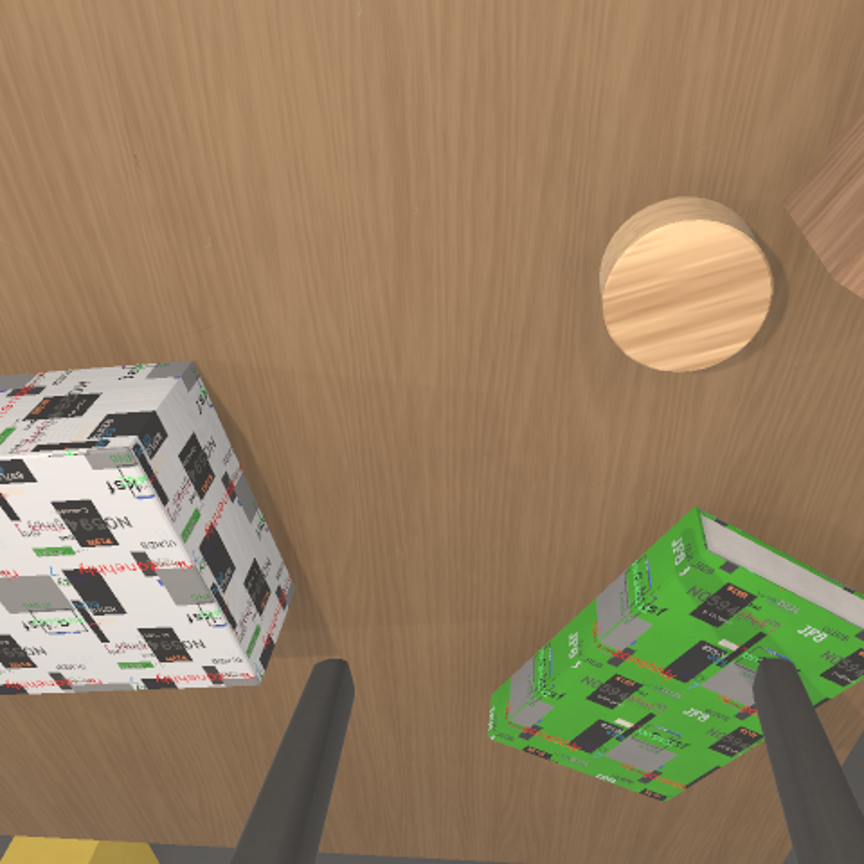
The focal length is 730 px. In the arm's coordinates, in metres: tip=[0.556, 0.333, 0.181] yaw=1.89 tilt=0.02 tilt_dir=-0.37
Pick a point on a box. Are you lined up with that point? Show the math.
Box: pixel (105, 537)
Where the gripper would land: (554, 238)
Offset right in the image ≈ -0.159 m
Offset up in the image ≈ -0.085 m
Image right, in the arm's axes = (cos(yaw), sin(yaw)) = (cos(1.89), sin(1.89)) = (-0.314, 0.949)
Image up, in the arm's axes = (-sin(yaw), cos(yaw)) = (-0.949, -0.314)
Move = offset right * image right + offset up * image up = -0.159 * (-0.314, 0.949) + (-0.085) * (-0.949, -0.314) = (0.131, -0.124) m
Target = tip + move = (0.556, 0.333) + (0.131, -0.124) = (0.687, 0.209) m
Length of the move = sqrt(0.131^2 + (-0.124)^2) = 0.180 m
Lined up (within 0.02 m)? 0.180 >= 0.02, so no
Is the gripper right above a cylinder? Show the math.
Cylinder: pixel (684, 285)
Where the gripper would land: (554, 238)
Offset right in the image ≈ 0.040 m
Offset up in the image ≈ -0.007 m
Image right, in the arm's axes = (cos(yaw), sin(yaw)) = (cos(1.89), sin(1.89)) = (-0.314, 0.949)
Image up, in the arm's axes = (-sin(yaw), cos(yaw)) = (-0.949, -0.314)
Move = offset right * image right + offset up * image up = 0.040 * (-0.314, 0.949) + (-0.007) * (-0.949, -0.314) = (-0.006, 0.040) m
Target = tip + move = (0.556, 0.333) + (-0.006, 0.040) = (0.550, 0.373) m
Length of the move = sqrt((-0.006)^2 + 0.040^2) = 0.040 m
Lined up (within 0.02 m)? 0.040 >= 0.02, so no
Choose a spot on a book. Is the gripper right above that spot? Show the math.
Book: pixel (686, 659)
Where the gripper would land: (554, 238)
Offset right in the image ≈ 0.059 m
Offset up in the image ≈ -0.193 m
Image right, in the arm's axes = (cos(yaw), sin(yaw)) = (cos(1.89), sin(1.89)) = (-0.314, 0.949)
Image up, in the arm's axes = (-sin(yaw), cos(yaw)) = (-0.949, -0.314)
Move = offset right * image right + offset up * image up = 0.059 * (-0.314, 0.949) + (-0.193) * (-0.949, -0.314) = (0.165, 0.117) m
Target = tip + move = (0.556, 0.333) + (0.165, 0.117) = (0.721, 0.450) m
Length of the move = sqrt(0.165^2 + 0.117^2) = 0.202 m
Lined up (within 0.02 m)? 0.202 >= 0.02, so no
